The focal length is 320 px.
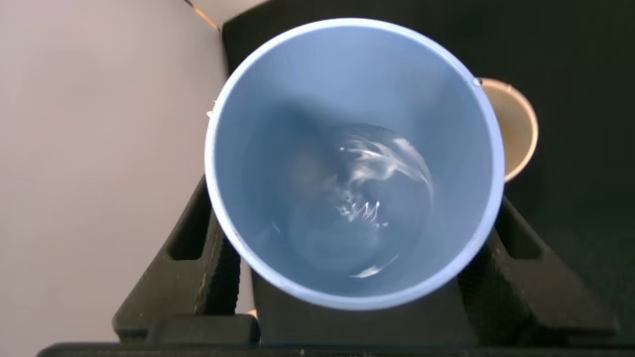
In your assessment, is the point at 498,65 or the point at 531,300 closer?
the point at 531,300

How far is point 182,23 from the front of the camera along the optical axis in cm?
42.3

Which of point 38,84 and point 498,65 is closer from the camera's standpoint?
point 38,84

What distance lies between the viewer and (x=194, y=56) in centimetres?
43.0

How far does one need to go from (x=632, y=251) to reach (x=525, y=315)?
291 millimetres

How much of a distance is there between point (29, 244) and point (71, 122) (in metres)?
0.111

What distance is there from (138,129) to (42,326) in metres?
0.194

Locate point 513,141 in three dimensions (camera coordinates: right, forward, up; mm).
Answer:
(149, 234, 27)

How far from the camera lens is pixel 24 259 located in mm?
231

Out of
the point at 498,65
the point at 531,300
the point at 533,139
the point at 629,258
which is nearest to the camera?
the point at 531,300

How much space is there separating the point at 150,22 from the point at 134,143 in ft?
0.511

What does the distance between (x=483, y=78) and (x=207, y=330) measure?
0.354 meters

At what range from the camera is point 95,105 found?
0.307 m

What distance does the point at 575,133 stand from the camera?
0.946ft

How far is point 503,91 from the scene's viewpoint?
22.5 centimetres

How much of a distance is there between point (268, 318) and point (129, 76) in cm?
31.2

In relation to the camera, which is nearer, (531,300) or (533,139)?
(531,300)

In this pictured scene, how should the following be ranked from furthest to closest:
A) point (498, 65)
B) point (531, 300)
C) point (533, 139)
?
point (498, 65) → point (533, 139) → point (531, 300)

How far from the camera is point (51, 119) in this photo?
0.889 ft

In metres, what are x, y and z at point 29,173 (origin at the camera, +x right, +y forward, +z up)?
(-0.220, 0.247, 0.003)

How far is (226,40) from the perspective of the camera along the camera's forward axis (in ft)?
1.552

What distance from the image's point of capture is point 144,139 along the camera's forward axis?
343 millimetres

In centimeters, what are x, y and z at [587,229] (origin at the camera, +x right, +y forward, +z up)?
(23.8, 27.3, -4.5)
